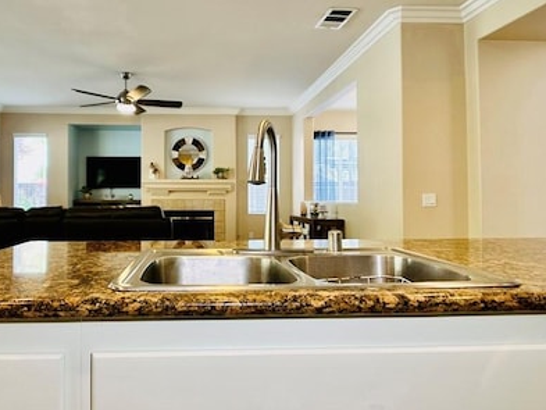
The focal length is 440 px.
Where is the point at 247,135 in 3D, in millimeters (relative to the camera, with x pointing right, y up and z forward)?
(-502, 1319, 8190)

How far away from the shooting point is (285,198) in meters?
8.54

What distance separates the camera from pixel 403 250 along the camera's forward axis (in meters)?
1.51

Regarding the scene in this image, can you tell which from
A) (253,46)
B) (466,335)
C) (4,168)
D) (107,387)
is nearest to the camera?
(107,387)

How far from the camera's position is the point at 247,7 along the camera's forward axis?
3.51m

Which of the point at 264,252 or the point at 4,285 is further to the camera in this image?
the point at 264,252

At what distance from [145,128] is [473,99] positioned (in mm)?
5547

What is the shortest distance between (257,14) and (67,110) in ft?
16.9

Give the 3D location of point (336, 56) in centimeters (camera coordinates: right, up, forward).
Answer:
(69, 167, 495)

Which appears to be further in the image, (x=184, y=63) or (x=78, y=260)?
(x=184, y=63)

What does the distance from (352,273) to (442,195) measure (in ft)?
8.97

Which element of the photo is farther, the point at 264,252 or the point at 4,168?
the point at 4,168

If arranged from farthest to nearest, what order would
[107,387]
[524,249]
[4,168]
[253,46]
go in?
[4,168] → [253,46] → [524,249] → [107,387]

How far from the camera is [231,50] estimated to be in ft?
15.2

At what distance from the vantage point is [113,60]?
4744mm

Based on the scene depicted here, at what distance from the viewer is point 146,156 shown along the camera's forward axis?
25.3 ft

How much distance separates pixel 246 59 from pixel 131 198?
14.6 feet

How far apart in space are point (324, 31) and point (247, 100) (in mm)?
3262

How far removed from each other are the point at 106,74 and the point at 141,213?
8.21ft

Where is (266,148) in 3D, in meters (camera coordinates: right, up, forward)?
(-0.03, 0.18, 1.39)

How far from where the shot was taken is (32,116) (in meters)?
7.31

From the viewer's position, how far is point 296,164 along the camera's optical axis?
26.2 ft

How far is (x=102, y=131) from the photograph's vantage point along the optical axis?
331 inches
